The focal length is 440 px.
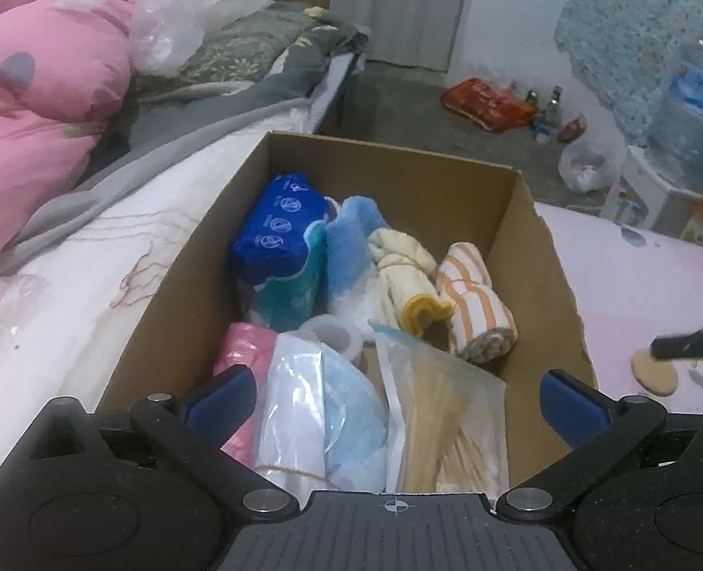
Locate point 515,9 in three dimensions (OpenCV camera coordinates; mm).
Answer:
(895, -1575, 2047)

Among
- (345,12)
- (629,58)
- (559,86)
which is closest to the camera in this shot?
(629,58)

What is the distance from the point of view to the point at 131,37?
484mm

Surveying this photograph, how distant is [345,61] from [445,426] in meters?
0.84

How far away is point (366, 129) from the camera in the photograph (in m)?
1.76

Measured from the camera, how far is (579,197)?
4.918 feet

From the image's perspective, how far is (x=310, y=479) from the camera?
189mm

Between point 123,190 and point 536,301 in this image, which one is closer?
point 536,301

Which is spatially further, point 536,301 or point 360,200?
point 360,200

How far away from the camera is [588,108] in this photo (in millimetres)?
1789

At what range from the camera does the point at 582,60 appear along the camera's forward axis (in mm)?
1782

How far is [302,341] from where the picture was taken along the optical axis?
0.775ft

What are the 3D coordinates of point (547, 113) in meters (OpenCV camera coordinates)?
(0.990, -0.883, 1.998)

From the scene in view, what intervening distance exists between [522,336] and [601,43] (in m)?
2.03

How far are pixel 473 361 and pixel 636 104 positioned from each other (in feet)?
5.40

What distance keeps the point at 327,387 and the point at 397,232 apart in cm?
17.4

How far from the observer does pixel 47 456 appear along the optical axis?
71mm

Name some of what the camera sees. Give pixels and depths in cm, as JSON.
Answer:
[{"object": "bed", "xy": [664, 267], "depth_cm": 45.0}, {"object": "cardboard box", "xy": [539, 255], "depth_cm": 28.0}]
